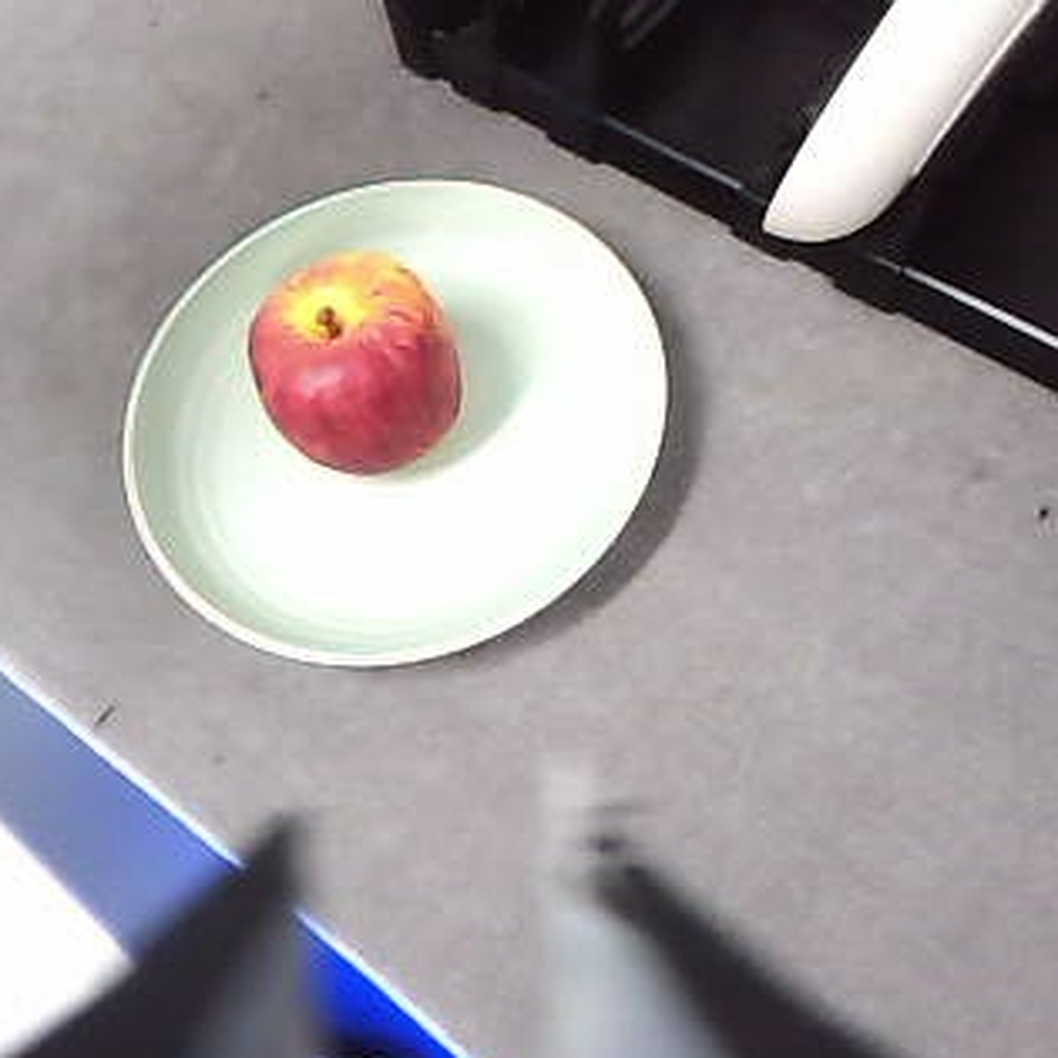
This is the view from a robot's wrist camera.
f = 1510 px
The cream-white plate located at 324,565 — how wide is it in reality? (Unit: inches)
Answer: About 7.8 inches.
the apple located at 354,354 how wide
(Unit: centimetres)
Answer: 6.8 centimetres wide.
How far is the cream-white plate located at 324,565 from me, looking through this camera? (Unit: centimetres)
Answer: Close to 54.2 centimetres.
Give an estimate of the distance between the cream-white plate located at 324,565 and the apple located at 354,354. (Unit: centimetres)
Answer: 8.4 centimetres or so.
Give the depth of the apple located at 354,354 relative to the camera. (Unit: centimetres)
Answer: It's 49.8 centimetres away.
